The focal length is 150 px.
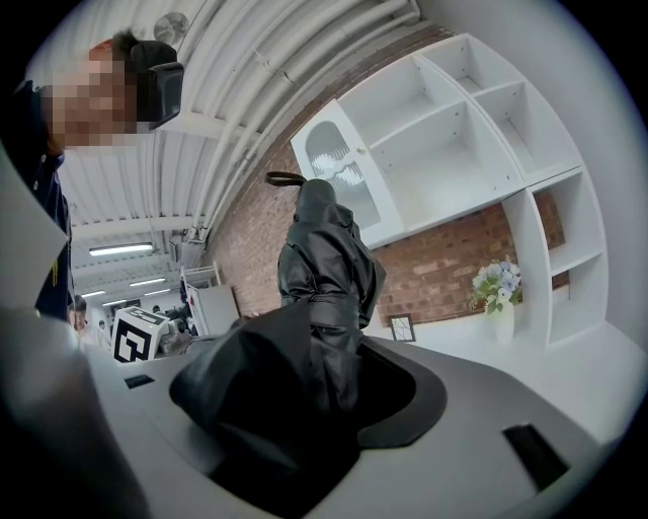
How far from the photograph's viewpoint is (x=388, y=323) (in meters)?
0.78

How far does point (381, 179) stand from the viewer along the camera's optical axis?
43.9 cm

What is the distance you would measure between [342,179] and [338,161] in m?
0.08

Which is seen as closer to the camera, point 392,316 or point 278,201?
point 392,316

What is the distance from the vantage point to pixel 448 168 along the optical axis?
0.47 m

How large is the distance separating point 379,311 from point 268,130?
1571 mm

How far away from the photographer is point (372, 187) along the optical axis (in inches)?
18.19

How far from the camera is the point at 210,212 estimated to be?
173.9 centimetres

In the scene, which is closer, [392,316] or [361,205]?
[361,205]

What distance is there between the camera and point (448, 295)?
0.60m

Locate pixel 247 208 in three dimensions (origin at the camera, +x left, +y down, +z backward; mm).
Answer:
(822, -572, -1550)

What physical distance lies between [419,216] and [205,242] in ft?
11.10

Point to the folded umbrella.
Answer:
[320, 274]

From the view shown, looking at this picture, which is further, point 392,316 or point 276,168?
point 276,168

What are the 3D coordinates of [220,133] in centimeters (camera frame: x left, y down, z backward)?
(93.4, -116.4, -100.9)

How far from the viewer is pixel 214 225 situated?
228.8 cm

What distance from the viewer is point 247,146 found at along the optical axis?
1.16 metres

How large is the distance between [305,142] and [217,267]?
2781 millimetres
